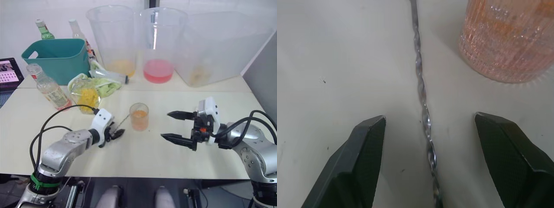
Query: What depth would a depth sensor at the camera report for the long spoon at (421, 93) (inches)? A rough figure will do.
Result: 4 inches.
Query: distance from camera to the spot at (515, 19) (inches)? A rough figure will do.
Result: 3 inches.
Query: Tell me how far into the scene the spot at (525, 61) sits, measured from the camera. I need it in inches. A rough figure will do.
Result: 4 inches.
